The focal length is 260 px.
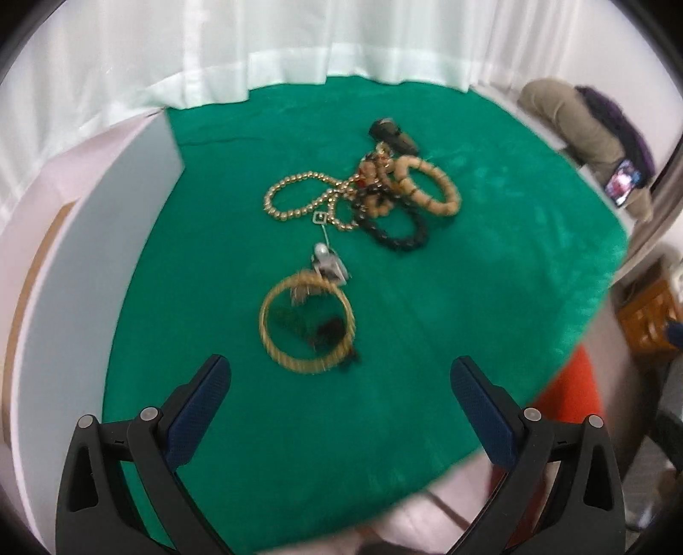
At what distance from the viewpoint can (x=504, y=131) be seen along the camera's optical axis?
1.346ft

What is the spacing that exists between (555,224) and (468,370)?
12.89 inches

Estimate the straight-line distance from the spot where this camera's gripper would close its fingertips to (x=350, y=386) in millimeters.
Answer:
56

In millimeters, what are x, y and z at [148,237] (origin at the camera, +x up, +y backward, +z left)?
(50, -231, 208)

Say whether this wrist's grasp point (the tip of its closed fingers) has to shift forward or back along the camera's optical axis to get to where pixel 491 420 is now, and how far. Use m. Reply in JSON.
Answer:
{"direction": "back", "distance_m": 0.062}

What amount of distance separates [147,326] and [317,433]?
16.7 centimetres

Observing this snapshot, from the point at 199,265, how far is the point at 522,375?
0.980 ft

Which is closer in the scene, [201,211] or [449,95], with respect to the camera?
[201,211]

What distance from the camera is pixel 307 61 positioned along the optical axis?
0.404 m

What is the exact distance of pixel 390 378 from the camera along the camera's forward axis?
175 mm

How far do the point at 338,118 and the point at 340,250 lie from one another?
0.266m

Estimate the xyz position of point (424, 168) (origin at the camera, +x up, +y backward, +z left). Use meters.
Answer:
(0.139, -0.286, -0.105)

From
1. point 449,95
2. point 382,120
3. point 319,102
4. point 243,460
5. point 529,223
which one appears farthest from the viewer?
point 449,95

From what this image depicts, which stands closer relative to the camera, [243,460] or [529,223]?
[243,460]

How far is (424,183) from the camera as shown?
0.285m

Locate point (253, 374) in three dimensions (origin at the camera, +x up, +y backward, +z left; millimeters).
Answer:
(-65, -173, 61)

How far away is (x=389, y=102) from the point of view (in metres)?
0.406

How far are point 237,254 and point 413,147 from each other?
0.811ft

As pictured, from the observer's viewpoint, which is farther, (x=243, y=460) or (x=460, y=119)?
(x=460, y=119)

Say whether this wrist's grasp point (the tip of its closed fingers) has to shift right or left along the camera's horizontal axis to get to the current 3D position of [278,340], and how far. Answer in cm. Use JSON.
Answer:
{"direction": "left", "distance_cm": 4.4}

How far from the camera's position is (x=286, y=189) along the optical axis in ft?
0.879

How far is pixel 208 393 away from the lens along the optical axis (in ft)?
0.275

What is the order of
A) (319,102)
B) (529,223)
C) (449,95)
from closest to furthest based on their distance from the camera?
(529,223) < (319,102) < (449,95)

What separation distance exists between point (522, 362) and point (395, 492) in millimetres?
145

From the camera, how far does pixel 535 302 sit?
0.205m

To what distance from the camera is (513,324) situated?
19.5 cm

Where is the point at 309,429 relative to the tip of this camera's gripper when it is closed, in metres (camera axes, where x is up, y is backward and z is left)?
(-0.062, -0.025, 0.019)
